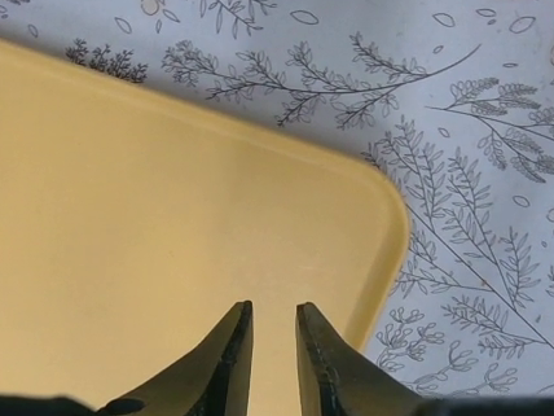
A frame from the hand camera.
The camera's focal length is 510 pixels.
[request] How far are the spot at pixel (192, 62) and the spot at pixel (403, 379) from each other? (Unit: m) Just the number.
[reply] 0.18
[request] How much is the distance from the spot at pixel (133, 258) to the spot at pixel (520, 61)? (Unit: m) Just the number.
[reply] 0.19
[request] More than 0.34 m between the camera and the spot at pixel (520, 61)? Yes or no?
[reply] no
[request] I want to know how far the spot at pixel (67, 300) is from the spot at pixel (282, 228). (Unit: m) Just the number.
[reply] 0.12
[request] How far is the spot at pixel (133, 258) from where the picture was taken? (Unit: m) Just the number.
[reply] 0.24
[request] Need depth of the spot at pixel (67, 300) from the camera. (Unit: m) Just the number.
[reply] 0.25
[request] For the spot at pixel (225, 30) and the spot at pixel (403, 379), whose distance to the camera is larger?
[reply] spot at pixel (403, 379)
[request] What depth does the camera see the spot at pixel (282, 228) at? (Unit: m) Just the number.
[reply] 0.23
